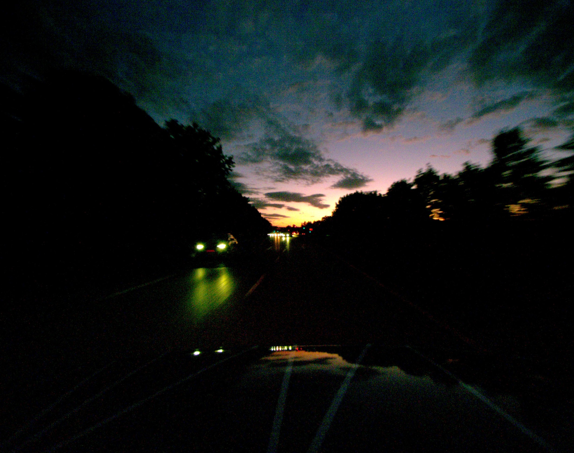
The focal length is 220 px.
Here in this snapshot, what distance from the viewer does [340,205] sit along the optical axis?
211 ft

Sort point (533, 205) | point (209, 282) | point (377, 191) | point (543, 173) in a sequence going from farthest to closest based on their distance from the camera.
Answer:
point (377, 191) > point (543, 173) > point (533, 205) > point (209, 282)

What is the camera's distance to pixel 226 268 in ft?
34.8

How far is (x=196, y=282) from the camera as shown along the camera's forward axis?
7.70 metres

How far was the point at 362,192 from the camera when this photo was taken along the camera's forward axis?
59788 mm

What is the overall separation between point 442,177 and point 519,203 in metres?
12.2

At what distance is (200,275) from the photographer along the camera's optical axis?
8954mm

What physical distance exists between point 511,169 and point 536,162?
2.65 metres

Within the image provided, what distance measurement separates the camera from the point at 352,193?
205 feet

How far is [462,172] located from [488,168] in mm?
6528

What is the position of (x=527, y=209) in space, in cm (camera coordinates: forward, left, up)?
(1679, -1926, 135)

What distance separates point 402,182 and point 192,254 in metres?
32.0

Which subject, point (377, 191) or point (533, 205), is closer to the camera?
point (533, 205)

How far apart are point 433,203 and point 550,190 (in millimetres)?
13713

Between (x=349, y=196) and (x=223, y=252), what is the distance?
179ft

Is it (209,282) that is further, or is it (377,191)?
(377,191)

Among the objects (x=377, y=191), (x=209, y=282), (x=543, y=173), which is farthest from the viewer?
(x=377, y=191)

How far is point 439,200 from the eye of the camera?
92.8 ft

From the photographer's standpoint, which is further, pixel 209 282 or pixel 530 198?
pixel 530 198

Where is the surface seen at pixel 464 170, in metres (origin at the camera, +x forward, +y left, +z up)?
(23.91, -19.85, 6.23)

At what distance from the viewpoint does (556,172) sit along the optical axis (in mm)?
13602

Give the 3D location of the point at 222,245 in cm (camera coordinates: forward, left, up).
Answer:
(1342, 397, -120)

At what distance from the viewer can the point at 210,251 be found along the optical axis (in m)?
12.9
